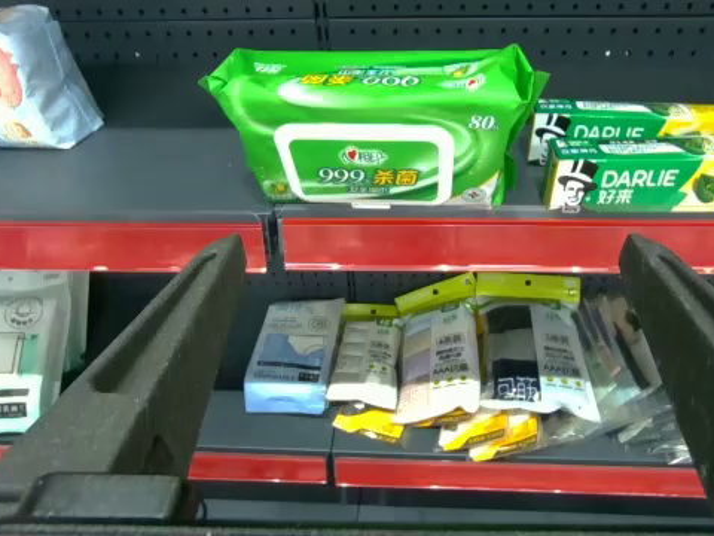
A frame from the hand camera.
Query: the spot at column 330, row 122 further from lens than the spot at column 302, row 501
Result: no
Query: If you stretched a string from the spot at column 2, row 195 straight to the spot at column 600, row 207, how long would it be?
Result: Approximately 48.4 cm.
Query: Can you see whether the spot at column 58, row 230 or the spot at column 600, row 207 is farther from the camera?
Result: The spot at column 58, row 230, by depth.
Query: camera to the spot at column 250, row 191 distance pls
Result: The depth is 40.4 cm.
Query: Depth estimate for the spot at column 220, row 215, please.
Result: Estimated at 38.4 cm.
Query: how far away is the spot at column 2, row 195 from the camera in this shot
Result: 43.3 cm, roughly.
